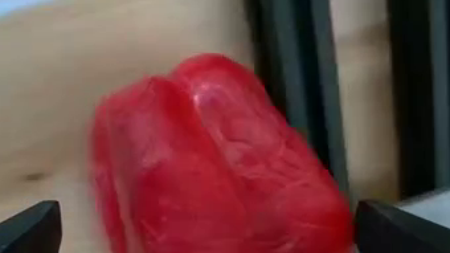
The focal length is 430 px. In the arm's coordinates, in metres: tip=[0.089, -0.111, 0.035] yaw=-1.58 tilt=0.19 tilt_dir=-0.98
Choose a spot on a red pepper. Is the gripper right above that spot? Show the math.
Red pepper: pixel (213, 207)
Spot straight below the gripper: (219, 226)
Error right in the image ≈ -0.002 m
Error up in the image ≈ 0.007 m
Image right, in the arm's axes = (cos(yaw), sin(yaw)) = (cos(-1.58), sin(-1.58)) = (-0.009, -1.000)
Image up, in the arm's axes = (-sin(yaw), cos(yaw)) = (1.000, -0.009)
Move = error right · image right + error up · image up = -0.002 · (-0.009, -1.000) + 0.007 · (1.000, -0.009) = (0.007, 0.002) m
New position = tip + move = (0.089, -0.111) + (0.007, 0.002) = (0.096, -0.109) m
Distance to move = √(0.007² + 0.002²) = 0.007 m
Lined up (within 0.02 m)? 0.007 < 0.02, so yes
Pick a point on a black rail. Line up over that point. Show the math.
Black rail: pixel (286, 62)
Spot straight below the gripper: (219, 226)
Error right in the image ≈ 0.035 m
Error up in the image ≈ 0.038 m
Image right, in the arm's axes = (cos(yaw), sin(yaw)) = (cos(-1.58), sin(-1.58)) = (-0.009, -1.000)
Image up, in the arm's axes = (-sin(yaw), cos(yaw)) = (1.000, -0.009)
Move = error right · image right + error up · image up = 0.035 · (-0.009, -1.000) + 0.038 · (1.000, -0.009) = (0.038, -0.035) m
New position = tip + move = (0.089, -0.111) + (0.038, -0.035) = (0.127, -0.146) m
Distance to move = √(0.038² + (-0.035)²) = 0.052 m
Lined up before the move (within 0.02 m)? 0.052 ≥ 0.02, so no
